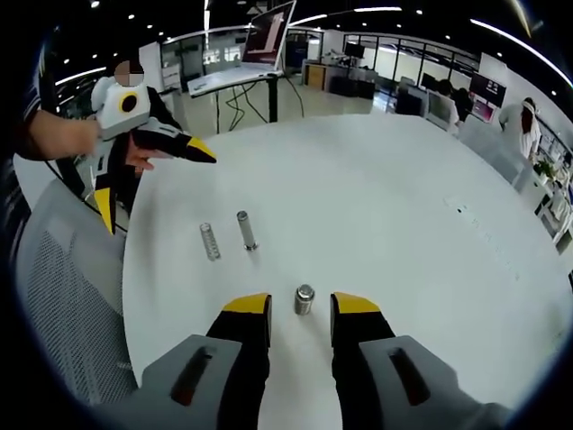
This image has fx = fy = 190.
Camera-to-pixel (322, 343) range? About 15.2 cm
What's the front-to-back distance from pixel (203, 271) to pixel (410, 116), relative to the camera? About 50.7 cm
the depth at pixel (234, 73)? About 47.8 cm
